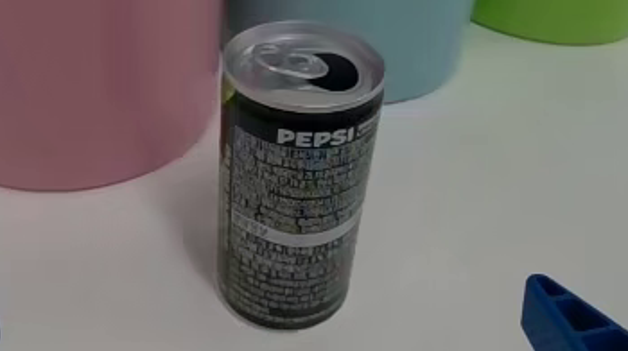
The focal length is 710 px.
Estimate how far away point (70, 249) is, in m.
0.293
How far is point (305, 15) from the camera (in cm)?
36.2
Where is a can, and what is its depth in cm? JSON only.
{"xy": [296, 122], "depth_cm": 20.7}
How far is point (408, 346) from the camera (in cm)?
25.7
